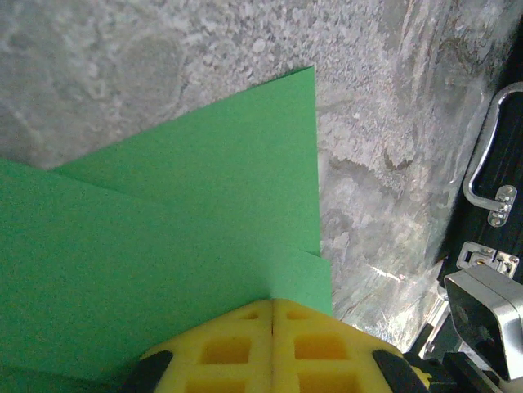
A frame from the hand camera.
Am I supposed to move up or down in my camera frame to point at the green paper near <234, 161>? Answer: Up
Do we move right or left to line up with the metal handle? Answer: Right
Give me the range from the camera to the metal handle. In millimeters, please. Answer: Roughly 262mm
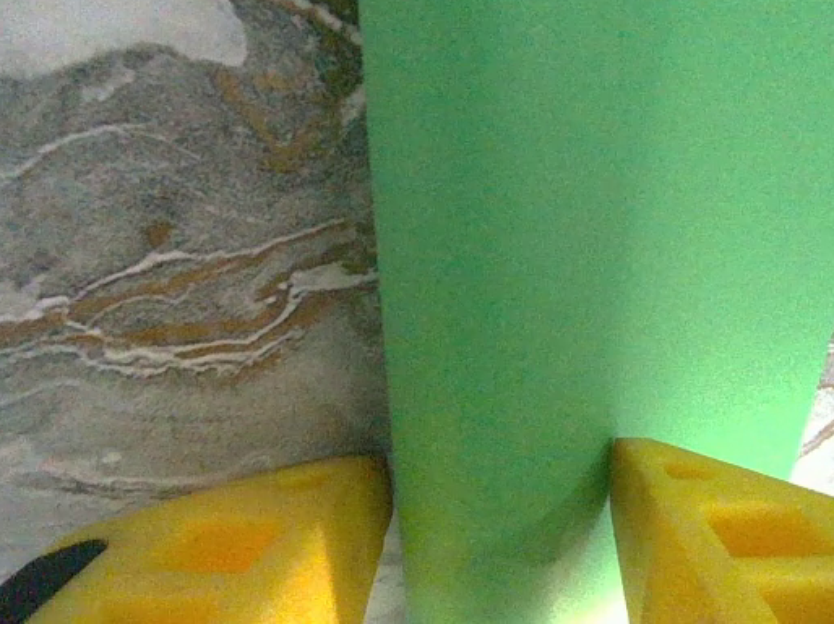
Am I supposed to move up or down in my camera frame to point at the green paper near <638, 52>? Answer: Up
Do we move right or left to line up with the green paper? Answer: Right
Give me the range from the camera to the green paper. In millimeters, please. Answer: Roughly 75mm
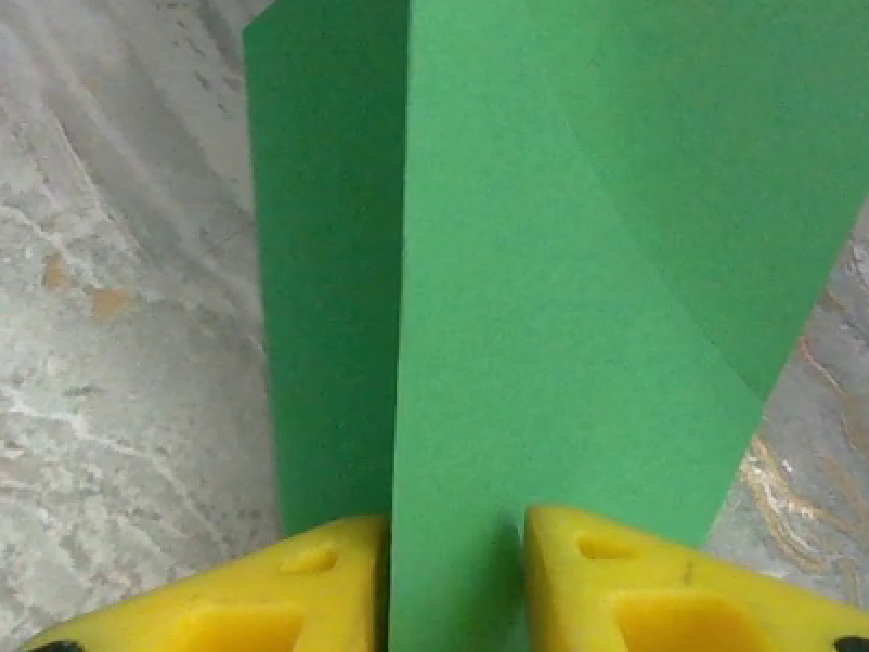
Am I supposed to move up or down in my camera frame to point at the paper near <701, 183>? Answer: Up
Do we move right or left to line up with the paper near <701, 183>? Answer: Right
Give me the range from the camera to the paper near <701, 183>. In millimeters, please. Answer: Roughly 124mm
